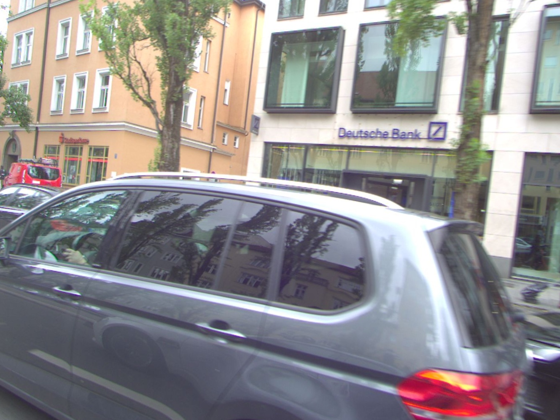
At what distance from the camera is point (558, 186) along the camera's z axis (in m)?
12.9

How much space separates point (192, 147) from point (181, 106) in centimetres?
1541

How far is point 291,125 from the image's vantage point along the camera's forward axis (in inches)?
674

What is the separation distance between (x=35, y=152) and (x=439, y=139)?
27883 mm

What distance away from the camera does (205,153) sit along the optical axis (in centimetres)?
2920

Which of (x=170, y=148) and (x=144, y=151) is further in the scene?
(x=144, y=151)

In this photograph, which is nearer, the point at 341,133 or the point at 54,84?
the point at 341,133

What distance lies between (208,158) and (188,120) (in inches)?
114

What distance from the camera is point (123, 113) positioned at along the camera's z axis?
2419cm

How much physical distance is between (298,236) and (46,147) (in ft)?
107

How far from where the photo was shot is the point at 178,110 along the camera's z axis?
511 inches

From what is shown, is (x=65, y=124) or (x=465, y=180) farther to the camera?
(x=65, y=124)

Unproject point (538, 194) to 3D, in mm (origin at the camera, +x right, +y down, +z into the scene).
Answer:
(29109, -1662, 47139)

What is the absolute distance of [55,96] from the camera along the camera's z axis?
29030mm

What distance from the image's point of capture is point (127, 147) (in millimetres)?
24252

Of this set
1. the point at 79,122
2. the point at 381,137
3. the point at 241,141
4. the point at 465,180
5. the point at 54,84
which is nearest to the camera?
the point at 465,180

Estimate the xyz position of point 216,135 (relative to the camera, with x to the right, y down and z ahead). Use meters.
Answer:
(-5.23, -5.84, 33.94)

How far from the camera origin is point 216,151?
98.1 feet

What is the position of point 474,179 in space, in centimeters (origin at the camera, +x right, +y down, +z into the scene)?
(384, -58, 826)

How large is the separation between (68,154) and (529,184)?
86.0ft

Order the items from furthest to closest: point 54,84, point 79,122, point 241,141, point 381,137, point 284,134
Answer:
point 241,141 > point 54,84 > point 79,122 > point 284,134 > point 381,137

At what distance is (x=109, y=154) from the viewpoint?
81.2 ft

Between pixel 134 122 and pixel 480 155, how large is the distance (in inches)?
822
